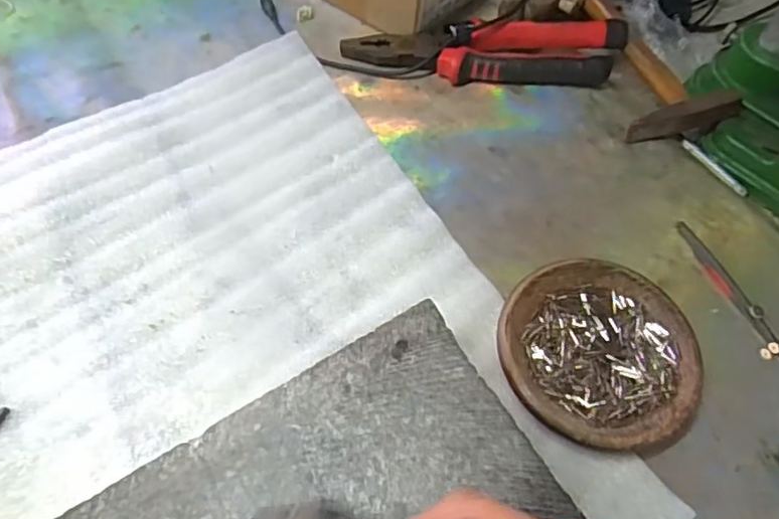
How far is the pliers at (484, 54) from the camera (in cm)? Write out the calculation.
Opposite edges: (341, 54), (624, 48)
Physical size across the line of sight: about 22.7 cm
Apparent size = sqrt((624 - 341)^2 + (54 - 48)^2) = 283 px
Focal length: about 600 px
Depth = focal length * physical size / apparent size = 600 * 22.7 / 283 = 48.1 cm
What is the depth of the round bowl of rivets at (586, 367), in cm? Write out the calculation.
Opposite edges: (498, 355), (702, 356)
Physical size across the line of sight: about 11.7 cm
Apparent size = sqrt((702 - 498)^2 + (356 - 355)^2) = 204 px
Depth = focal length * physical size / apparent size = 600 * 11.7 / 204 = 34.4 cm
